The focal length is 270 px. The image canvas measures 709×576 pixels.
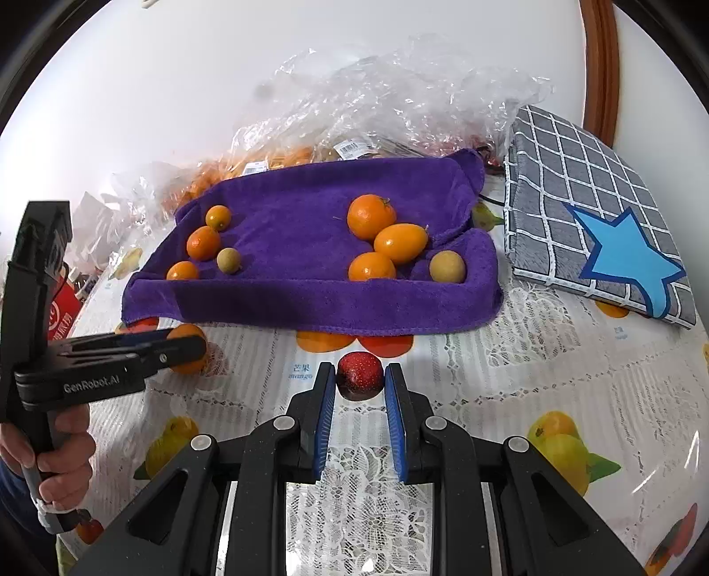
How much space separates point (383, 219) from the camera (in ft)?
0.71

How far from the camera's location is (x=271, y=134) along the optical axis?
373mm

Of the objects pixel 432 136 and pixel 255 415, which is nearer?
pixel 255 415

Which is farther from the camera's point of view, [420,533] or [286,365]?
[286,365]

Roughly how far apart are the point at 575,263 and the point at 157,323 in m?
0.39

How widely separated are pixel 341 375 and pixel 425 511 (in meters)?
0.09

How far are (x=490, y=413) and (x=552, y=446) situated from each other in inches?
1.87

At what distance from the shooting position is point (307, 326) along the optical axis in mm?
190

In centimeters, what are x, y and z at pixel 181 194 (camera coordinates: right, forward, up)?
(-30.0, 36.2, 18.0)

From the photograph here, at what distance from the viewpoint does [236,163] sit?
38.7 cm

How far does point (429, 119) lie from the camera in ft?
0.98

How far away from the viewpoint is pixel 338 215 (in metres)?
0.28

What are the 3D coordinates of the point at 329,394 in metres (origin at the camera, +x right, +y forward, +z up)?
(-0.012, 0.100, -0.035)

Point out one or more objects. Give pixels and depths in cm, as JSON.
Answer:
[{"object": "desk", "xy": [510, 368], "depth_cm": 15.1}, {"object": "dark red strawberry", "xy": [359, 375], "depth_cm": 11.5}, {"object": "purple towel", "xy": [310, 231], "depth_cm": 26.6}, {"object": "grey checked cushion", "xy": [576, 186], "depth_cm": 21.9}]

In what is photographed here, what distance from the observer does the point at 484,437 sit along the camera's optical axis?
0.418ft

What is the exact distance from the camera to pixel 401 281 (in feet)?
0.52

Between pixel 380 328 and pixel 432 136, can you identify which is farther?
pixel 432 136

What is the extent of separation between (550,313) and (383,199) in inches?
6.45
